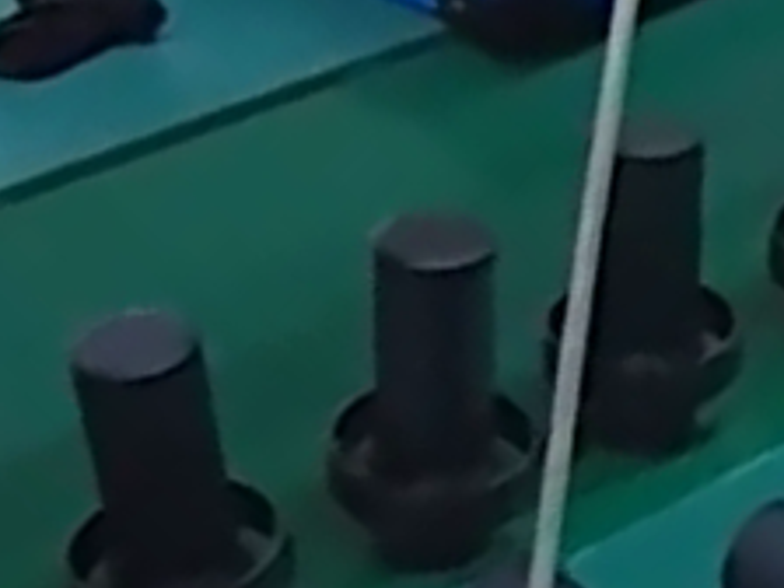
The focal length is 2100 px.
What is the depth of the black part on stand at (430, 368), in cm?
94.9
